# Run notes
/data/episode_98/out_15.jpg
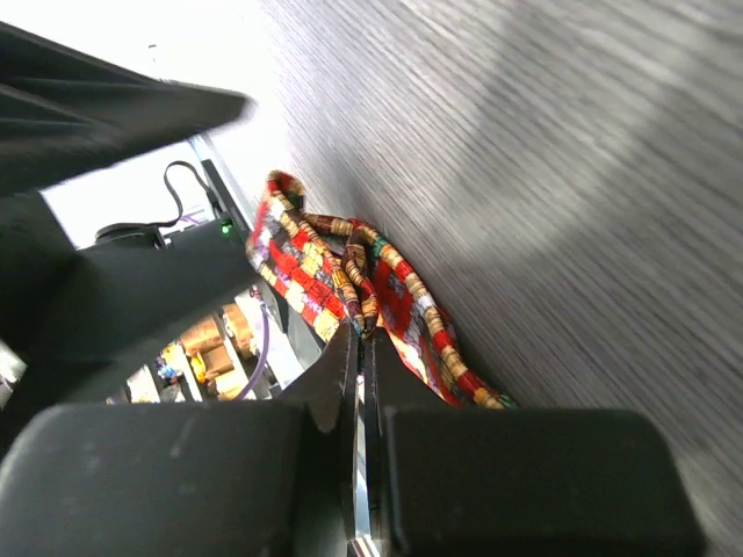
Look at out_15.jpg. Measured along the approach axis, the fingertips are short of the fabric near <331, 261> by 1.3 cm.
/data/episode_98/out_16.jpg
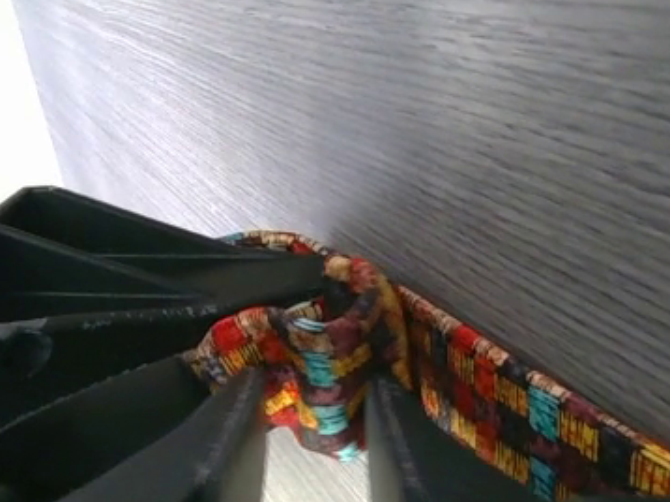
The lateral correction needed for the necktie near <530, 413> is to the right.
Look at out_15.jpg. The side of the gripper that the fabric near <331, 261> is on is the left.
